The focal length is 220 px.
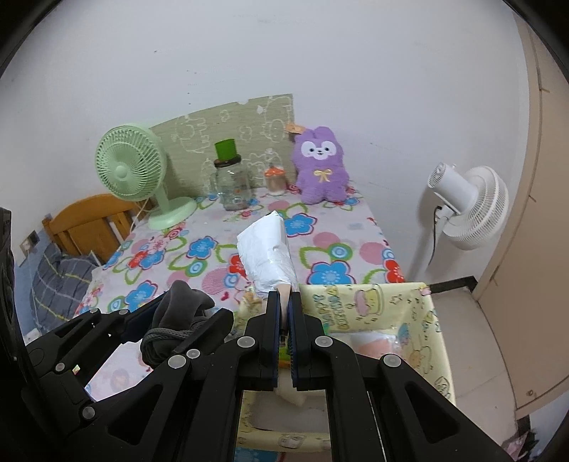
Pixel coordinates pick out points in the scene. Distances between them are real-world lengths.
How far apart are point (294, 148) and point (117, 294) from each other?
57.2cm

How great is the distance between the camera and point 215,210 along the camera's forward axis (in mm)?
602

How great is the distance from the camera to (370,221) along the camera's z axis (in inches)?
18.11

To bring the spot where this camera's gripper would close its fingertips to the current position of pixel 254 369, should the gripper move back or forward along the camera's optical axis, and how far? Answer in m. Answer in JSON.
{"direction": "back", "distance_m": 0.061}

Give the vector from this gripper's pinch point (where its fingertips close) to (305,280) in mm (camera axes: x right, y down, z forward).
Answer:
(36, 24, 224)

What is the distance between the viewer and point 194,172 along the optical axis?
2.148ft

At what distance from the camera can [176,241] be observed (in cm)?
50.3

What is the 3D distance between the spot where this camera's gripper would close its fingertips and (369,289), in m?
0.116

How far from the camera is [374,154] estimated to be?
602 mm

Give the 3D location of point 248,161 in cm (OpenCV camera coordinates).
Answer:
(-10.7, -25.2, 63.8)

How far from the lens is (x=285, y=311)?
0.367 feet

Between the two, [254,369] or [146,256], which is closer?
[254,369]

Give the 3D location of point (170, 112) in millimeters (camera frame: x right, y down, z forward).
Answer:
(-346, -405, 525)

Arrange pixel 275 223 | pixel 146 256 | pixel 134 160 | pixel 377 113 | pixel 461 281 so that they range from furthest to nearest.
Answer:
pixel 461 281 → pixel 377 113 → pixel 146 256 → pixel 134 160 → pixel 275 223

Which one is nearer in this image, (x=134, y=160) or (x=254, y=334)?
(x=254, y=334)

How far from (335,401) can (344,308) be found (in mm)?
182

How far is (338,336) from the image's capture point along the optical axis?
24.2 cm

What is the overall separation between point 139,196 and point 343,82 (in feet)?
2.089

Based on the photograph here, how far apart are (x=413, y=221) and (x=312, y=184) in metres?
0.493

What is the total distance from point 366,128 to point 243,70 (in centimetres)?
39.5

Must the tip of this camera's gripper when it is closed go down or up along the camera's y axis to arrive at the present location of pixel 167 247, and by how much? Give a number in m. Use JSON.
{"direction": "up", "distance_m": 0.028}

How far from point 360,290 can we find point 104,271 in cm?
60.8

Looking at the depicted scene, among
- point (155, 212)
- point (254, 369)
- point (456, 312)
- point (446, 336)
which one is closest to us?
point (254, 369)

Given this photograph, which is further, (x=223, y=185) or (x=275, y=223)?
(x=223, y=185)

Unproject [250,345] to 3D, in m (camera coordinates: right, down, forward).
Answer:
(-0.012, 0.039, 0.077)

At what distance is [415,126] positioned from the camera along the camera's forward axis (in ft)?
1.725

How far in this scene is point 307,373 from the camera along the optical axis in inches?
2.65
